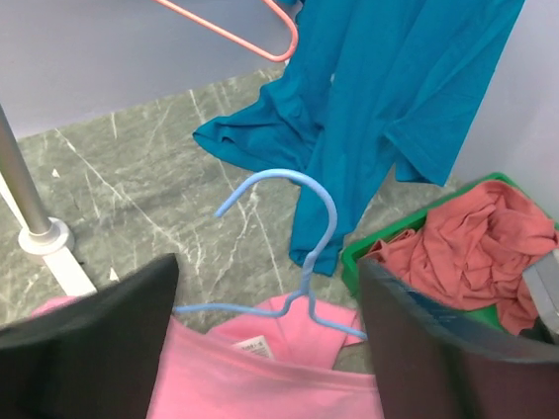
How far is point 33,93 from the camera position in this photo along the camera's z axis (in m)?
0.57

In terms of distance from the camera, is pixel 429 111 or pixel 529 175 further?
pixel 529 175

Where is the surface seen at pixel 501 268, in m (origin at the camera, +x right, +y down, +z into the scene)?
(0.331, 0.088, 0.568)

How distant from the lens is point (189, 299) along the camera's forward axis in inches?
19.46

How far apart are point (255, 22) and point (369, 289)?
702mm

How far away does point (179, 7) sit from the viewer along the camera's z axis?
0.61 metres

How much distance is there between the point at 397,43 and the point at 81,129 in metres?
0.49

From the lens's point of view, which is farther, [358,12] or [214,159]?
[214,159]

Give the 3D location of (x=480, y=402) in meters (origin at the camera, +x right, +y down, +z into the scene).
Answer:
(0.031, 0.029, 0.057)

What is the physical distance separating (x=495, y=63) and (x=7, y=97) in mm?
623

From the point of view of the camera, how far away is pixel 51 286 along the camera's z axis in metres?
0.47

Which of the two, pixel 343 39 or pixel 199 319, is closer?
pixel 199 319

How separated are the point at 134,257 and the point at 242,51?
45.9 cm

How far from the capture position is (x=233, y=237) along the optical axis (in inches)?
22.06

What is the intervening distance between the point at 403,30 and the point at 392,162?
15.9 cm

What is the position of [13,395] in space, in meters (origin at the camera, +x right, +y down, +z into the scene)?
(-0.042, 0.029, 0.060)

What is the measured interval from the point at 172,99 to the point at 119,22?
0.16 meters

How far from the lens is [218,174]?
624 millimetres

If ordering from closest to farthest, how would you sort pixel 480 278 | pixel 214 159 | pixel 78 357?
pixel 78 357 → pixel 480 278 → pixel 214 159

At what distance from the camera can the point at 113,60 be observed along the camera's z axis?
2.010ft

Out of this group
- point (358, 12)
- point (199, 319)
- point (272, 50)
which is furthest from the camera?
point (272, 50)

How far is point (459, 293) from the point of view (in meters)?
0.55

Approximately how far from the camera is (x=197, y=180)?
2.000ft
